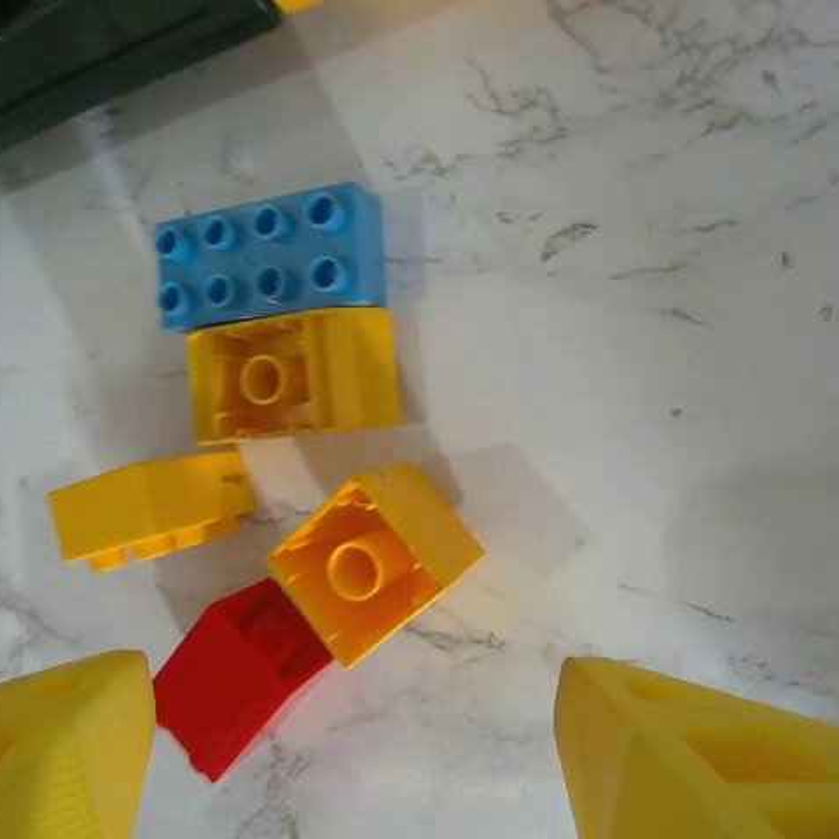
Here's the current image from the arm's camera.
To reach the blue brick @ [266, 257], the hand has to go left.
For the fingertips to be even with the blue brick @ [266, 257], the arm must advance 11.6 centimeters.
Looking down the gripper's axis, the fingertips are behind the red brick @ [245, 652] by 6.6 centimeters.
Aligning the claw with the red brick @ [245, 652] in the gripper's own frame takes 2.8 centimeters to the left and 5.5 centimeters down.
